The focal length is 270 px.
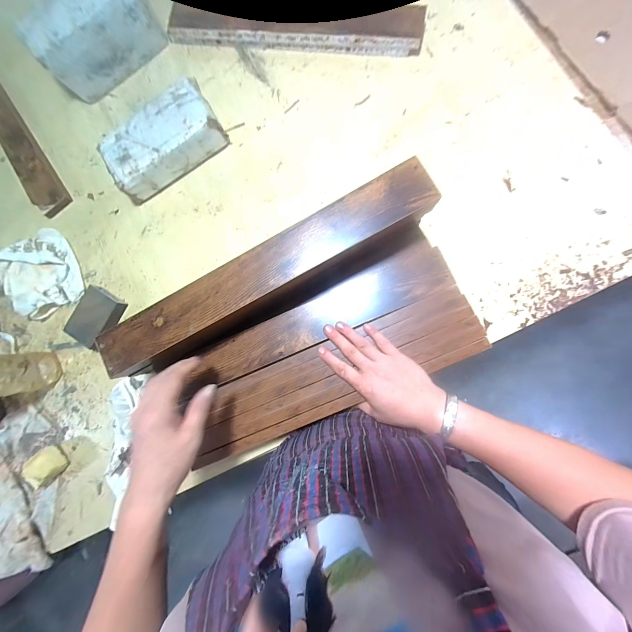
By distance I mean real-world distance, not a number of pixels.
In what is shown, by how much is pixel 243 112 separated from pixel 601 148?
59.8 centimetres

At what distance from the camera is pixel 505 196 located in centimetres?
43.4

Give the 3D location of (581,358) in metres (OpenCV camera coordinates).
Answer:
(1.156, 0.184, 1.179)

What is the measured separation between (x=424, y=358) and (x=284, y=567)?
0.908 ft

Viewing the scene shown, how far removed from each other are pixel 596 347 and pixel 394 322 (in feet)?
4.470

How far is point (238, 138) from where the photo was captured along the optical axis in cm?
50.3

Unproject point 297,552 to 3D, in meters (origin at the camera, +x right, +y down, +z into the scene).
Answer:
(-0.014, 0.178, 0.204)

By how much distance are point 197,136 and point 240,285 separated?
1.022ft

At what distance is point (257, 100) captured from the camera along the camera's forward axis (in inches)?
19.97

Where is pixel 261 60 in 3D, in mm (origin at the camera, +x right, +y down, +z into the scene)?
(-104, -483, 511)

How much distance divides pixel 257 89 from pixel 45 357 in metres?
0.641

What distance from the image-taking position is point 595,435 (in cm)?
119.0

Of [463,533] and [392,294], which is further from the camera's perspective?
[392,294]

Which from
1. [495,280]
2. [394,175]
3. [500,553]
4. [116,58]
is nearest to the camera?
[500,553]

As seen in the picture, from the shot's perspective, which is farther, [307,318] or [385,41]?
[385,41]

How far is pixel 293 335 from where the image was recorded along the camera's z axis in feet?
1.305

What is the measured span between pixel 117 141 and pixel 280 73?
1.035ft

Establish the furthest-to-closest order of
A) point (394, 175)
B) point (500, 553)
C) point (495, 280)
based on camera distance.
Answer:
point (495, 280), point (394, 175), point (500, 553)

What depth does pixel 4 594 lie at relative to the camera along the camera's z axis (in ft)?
3.912

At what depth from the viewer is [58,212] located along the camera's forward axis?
52.2 centimetres

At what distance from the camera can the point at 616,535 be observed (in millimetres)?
201

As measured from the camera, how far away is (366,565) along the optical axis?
177 mm

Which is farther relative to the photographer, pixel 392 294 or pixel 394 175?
pixel 392 294
